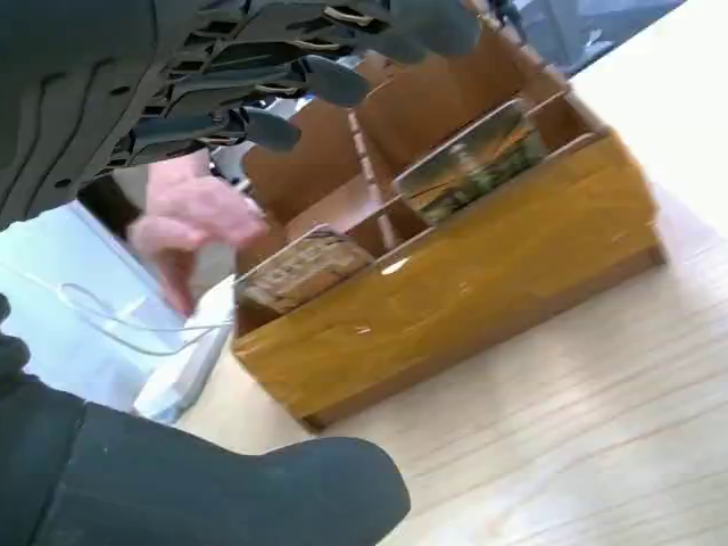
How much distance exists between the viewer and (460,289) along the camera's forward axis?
8.80 inches

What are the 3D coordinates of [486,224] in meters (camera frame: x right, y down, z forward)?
(0.052, -0.020, 0.208)

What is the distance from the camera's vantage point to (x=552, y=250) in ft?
0.702

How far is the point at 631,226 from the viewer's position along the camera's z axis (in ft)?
0.680

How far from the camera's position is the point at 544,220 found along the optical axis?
206 mm

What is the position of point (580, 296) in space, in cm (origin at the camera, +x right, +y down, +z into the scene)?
(10.0, 1.1, 22.6)

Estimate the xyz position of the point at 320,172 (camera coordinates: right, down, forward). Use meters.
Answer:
(-0.034, -0.076, 0.370)

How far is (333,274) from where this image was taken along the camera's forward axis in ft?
0.731

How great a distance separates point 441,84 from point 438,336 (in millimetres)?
176

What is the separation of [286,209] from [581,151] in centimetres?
23.7

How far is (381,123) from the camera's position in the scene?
328 mm

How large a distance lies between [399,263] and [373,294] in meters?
0.020

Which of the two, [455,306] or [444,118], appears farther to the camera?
[444,118]

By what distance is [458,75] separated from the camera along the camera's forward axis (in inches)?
12.59

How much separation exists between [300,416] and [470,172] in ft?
0.527

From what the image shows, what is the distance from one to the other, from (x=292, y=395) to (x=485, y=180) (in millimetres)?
148

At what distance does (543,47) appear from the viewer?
256.1 centimetres

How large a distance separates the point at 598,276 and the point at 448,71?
172 mm

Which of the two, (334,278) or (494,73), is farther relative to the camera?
(494,73)

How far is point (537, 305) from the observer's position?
229 mm

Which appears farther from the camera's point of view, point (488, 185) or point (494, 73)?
point (494, 73)
